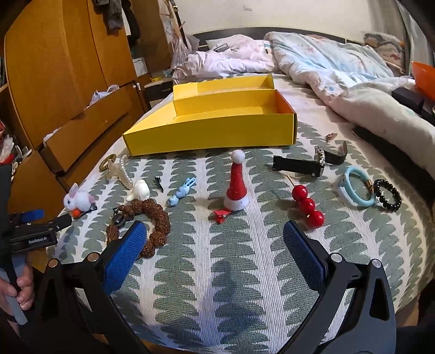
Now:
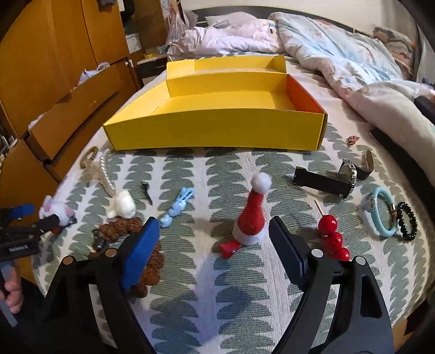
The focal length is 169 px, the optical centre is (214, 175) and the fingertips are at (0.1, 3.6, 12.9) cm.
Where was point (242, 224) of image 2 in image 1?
[229, 192]
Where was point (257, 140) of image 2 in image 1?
[244, 140]
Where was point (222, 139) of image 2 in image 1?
[217, 141]
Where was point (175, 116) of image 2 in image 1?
[181, 125]
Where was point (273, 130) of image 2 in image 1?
[255, 131]
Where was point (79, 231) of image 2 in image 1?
[99, 214]
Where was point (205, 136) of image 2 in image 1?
[205, 140]
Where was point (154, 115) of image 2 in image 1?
[166, 125]
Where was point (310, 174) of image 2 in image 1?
[285, 159]
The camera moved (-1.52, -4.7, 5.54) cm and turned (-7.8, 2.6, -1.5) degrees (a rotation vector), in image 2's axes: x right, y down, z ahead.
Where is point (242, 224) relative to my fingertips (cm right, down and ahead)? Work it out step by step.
Same point in image 1: (229, 192)
Lens distortion: small
Corrected for the turn = (229, 192) rotated by (7.8, -2.6, 1.5) degrees = (221, 169)
Parallax in y = 169 - 224 = -55 px
Pixels from centre = 169 - 175 = -6 px
Depth = (focal length · move down - pixels from centre · move ahead) / parallax = (169 · (-4.7) - (-6) · 5.54) / (-55) = (-794.3 - (-33.24)) / (-55) = -761.06 / (-55) = 13.8 cm
Right of the camera ≈ 2.4 cm
Down from the camera ≈ 4.2 cm
Offset = (right, down, depth) - fingertips = (2.4, 4.2, 13.8) - (0.1, 3.6, 12.9) = (2.3, 0.6, 0.9) cm
Would the fingertips close on that exact spot? maybe
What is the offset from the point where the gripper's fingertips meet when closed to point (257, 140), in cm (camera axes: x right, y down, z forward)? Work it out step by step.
Same point in image 1: (244, 140)
Lens distortion: small
Corrected for the turn = (244, 140) rotated by (7.8, -2.6, 1.5) degrees = (238, 116)
Parallax in y = 116 - 140 = -24 px
Pixels from centre = 116 - 175 = -59 px
Depth = (focal length · move down - pixels from centre · move ahead) / parallax = (169 · (-4.7) - (-59) · 5.54) / (-24) = (-794.3 - (-326.86)) / (-24) = -467.44 / (-24) = 19.5 cm
Right of the camera ≈ 5.1 cm
Down from the camera ≈ -4.1 cm
Offset = (right, down, depth) - fingertips = (5.1, -4.1, 19.5) - (0.1, 3.6, 12.9) = (5.0, -7.7, 6.6) cm
Would the fingertips close on that exact spot? no
